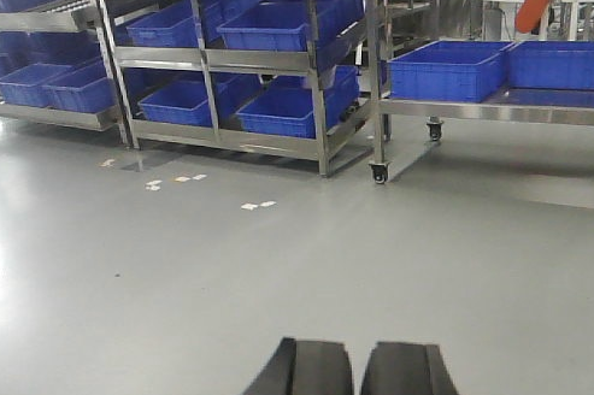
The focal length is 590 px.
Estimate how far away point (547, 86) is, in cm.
257.8
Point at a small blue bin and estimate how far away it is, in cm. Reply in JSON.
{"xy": [445, 70], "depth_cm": 244.2}
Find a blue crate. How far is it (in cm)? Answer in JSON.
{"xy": [539, 64], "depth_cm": 256.4}
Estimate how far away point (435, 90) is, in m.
2.492
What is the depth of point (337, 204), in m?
2.515
